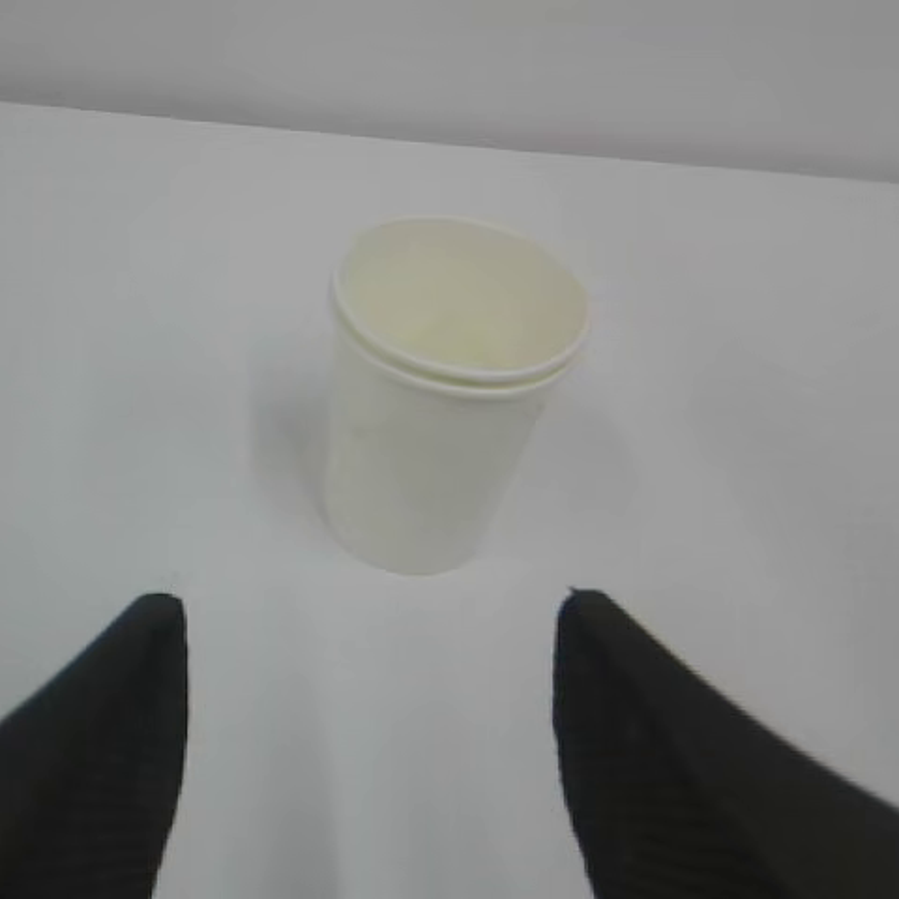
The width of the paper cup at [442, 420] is 2.2 in.
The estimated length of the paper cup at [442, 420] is 4.0 in.
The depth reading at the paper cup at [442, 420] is 8.7 in.
